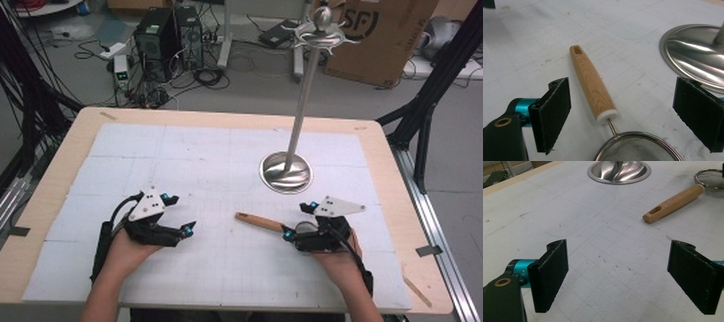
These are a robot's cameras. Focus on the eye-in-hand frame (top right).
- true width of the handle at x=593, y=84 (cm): 2.1
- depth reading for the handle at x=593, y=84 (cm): 14.5
